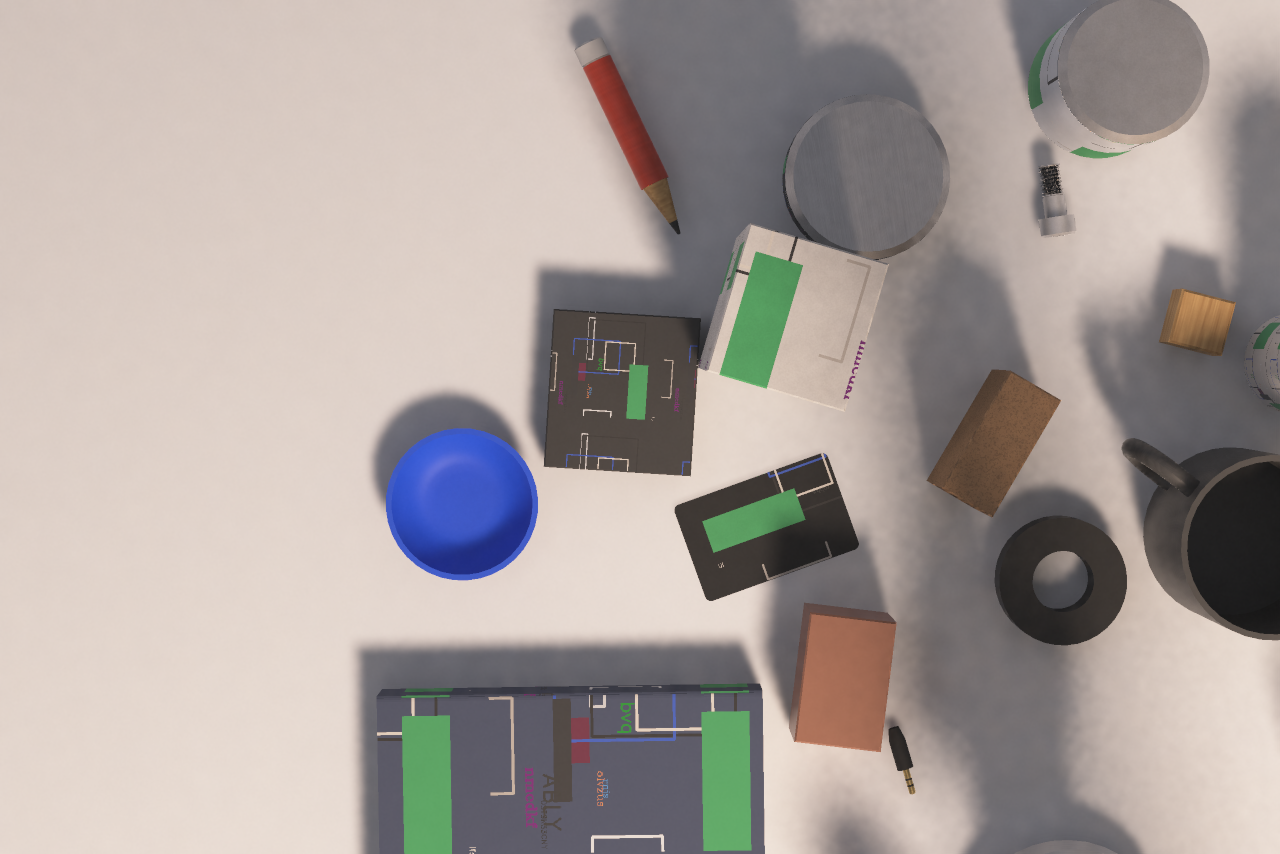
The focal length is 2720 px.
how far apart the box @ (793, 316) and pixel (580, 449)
Best guess: 0.20 metres.

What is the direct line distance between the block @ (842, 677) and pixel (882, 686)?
Around 0.02 metres, point to point.

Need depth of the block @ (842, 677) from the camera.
That's 1.38 metres.

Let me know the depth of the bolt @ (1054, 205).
Its depth is about 1.41 metres.

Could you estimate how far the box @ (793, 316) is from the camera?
1.25 metres, roughly.

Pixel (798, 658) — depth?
1.43 metres.

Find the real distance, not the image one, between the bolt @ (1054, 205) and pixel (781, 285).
Looks like 0.23 metres.

